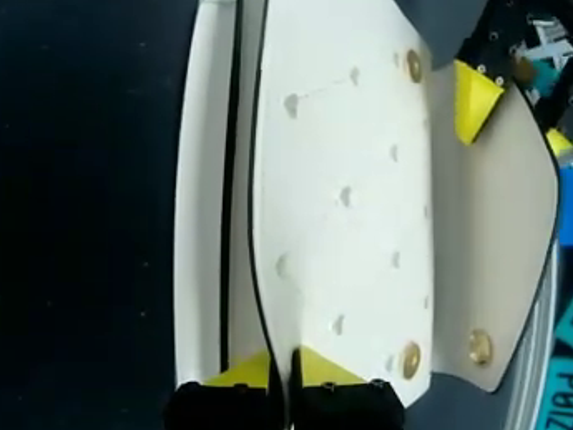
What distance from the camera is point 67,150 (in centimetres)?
10.6

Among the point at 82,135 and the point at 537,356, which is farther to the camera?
the point at 537,356

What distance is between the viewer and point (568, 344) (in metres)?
0.579

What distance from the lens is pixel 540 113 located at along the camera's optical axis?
161mm

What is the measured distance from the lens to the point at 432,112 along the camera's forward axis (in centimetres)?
18.5

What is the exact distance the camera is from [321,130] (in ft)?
0.378

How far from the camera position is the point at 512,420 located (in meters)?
0.640

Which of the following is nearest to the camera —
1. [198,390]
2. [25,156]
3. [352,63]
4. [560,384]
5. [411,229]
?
[198,390]

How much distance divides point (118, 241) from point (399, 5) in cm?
28.1

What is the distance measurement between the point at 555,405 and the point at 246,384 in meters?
0.952

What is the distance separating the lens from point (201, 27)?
14.1 centimetres

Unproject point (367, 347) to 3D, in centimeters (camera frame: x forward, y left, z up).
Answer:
(13.4, -3.3, -5.4)

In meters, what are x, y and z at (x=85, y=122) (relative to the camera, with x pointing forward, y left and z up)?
(0.110, 0.073, 0.034)

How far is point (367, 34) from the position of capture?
141 millimetres

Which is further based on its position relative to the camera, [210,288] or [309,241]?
[210,288]

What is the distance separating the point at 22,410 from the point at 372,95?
0.188 m

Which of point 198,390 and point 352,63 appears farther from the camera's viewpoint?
point 352,63

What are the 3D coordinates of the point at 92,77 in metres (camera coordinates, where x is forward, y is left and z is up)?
(0.112, 0.074, 0.052)

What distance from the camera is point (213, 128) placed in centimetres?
14.1

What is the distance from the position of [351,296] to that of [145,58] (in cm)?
12.4

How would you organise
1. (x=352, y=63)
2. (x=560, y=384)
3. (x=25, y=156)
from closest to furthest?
(x=25, y=156), (x=352, y=63), (x=560, y=384)

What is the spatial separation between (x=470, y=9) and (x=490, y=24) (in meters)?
0.363

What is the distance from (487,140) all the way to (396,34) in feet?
0.239
